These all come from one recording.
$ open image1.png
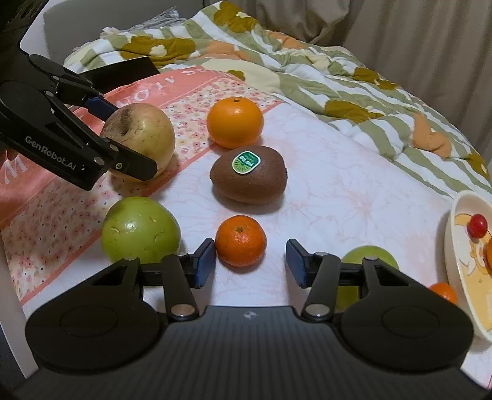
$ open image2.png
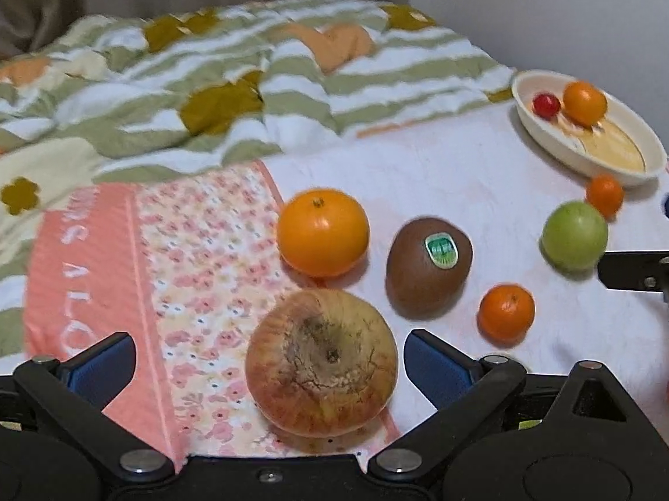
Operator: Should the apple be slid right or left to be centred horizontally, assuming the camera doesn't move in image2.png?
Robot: left
